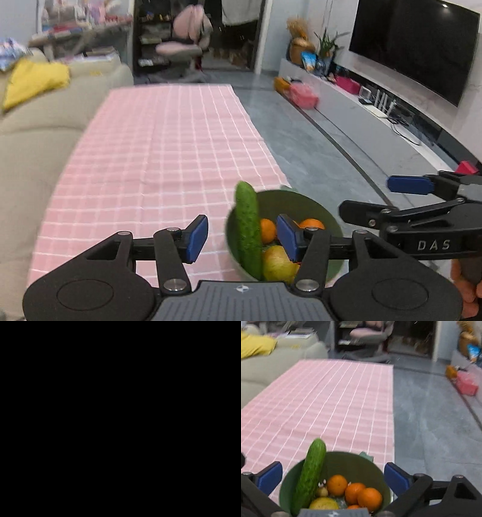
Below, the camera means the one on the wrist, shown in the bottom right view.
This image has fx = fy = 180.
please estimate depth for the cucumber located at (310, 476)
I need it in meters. It's 0.30 m away.
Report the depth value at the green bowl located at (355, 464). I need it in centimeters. Somewhere near 36 cm.
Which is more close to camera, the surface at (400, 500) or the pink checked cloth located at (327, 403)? It's the surface at (400, 500).
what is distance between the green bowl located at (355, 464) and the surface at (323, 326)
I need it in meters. Around 2.75 m, point to point.
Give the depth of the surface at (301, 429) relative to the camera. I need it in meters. It's about 0.53 m away.
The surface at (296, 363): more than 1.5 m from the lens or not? nope
